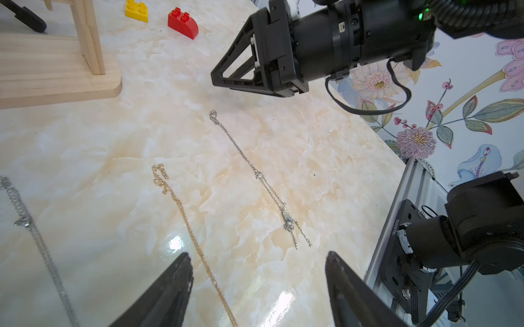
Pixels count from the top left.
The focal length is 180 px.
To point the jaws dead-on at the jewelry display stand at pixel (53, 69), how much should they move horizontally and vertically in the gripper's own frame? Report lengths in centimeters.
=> 21.4 cm left / 8.0 cm up
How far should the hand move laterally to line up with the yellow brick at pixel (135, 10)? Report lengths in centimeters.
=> 20.4 cm left
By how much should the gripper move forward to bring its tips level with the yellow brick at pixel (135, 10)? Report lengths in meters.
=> about 0.311 m
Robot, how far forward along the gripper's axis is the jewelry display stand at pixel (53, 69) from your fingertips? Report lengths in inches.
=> about 5.8 in
